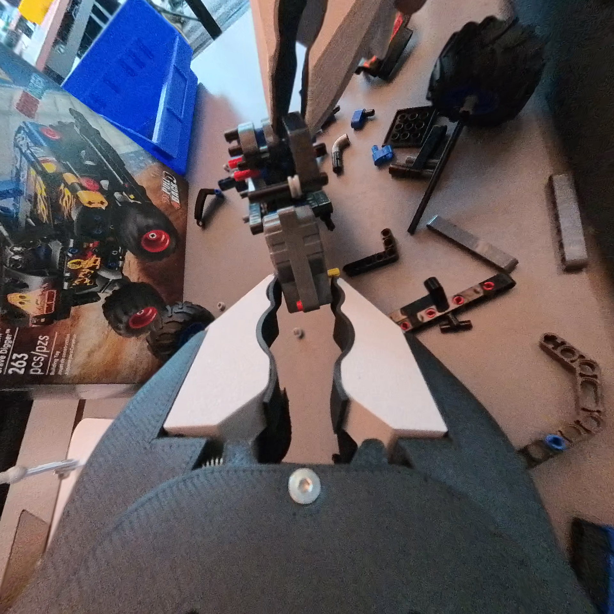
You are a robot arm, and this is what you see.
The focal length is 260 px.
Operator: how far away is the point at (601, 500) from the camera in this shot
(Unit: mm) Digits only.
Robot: 108
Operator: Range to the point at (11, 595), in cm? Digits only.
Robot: 30.9
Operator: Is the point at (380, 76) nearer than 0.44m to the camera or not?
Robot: yes
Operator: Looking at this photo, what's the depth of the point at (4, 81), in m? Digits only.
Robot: 0.197
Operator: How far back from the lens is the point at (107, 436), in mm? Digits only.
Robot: 62
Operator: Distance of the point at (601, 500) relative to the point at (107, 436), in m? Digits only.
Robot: 0.185
